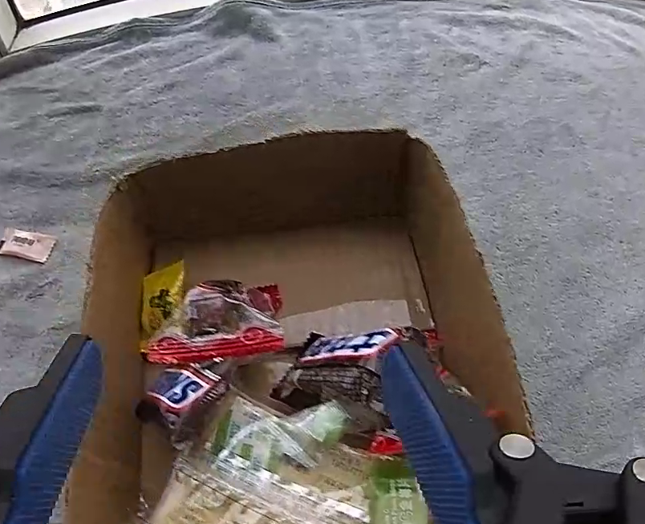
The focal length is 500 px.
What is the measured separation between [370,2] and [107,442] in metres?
0.452

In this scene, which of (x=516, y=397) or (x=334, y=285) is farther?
(x=334, y=285)

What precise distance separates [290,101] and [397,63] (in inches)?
4.05

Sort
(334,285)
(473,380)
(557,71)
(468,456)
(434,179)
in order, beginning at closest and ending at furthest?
(468,456), (473,380), (434,179), (334,285), (557,71)

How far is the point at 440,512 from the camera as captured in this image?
0.080m

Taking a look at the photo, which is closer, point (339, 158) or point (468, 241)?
point (468, 241)

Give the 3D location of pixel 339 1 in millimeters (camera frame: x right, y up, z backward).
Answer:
(25, 261, -451)

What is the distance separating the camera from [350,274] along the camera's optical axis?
0.277m

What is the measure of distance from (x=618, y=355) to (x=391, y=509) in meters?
0.164

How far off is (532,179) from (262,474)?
25.5 centimetres

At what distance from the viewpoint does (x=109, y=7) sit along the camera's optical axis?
44.9 centimetres

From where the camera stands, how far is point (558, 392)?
23.7cm

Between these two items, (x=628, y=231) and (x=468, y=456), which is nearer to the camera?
(x=468, y=456)

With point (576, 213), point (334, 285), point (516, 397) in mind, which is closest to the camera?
point (516, 397)

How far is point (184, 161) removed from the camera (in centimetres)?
25.0

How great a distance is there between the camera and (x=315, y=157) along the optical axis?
263 millimetres

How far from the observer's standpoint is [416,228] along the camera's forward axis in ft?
0.909

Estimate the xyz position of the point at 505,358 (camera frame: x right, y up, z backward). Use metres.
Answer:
(0.074, -0.039, -0.188)

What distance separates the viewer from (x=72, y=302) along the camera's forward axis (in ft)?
0.905

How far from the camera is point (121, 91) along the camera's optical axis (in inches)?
15.34

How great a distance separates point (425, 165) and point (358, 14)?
0.268 meters

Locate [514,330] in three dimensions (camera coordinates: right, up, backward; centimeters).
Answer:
(10.8, -3.9, -26.0)

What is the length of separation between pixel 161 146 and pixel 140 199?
101 mm
